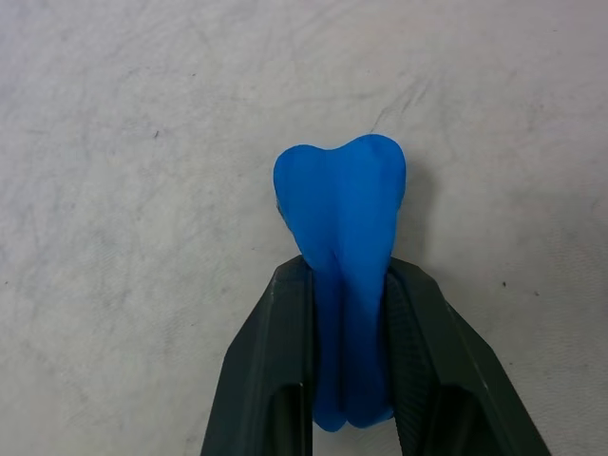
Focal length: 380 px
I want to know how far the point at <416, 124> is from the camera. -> Approx. 12.0 cm
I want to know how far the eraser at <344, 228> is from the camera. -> Approx. 8.8 cm
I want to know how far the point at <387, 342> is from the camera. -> Approx. 8.0 cm
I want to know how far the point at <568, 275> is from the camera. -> Approx. 9.9 cm
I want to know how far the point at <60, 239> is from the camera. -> Approx. 12.3 cm
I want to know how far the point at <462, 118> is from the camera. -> Approx. 11.8 cm
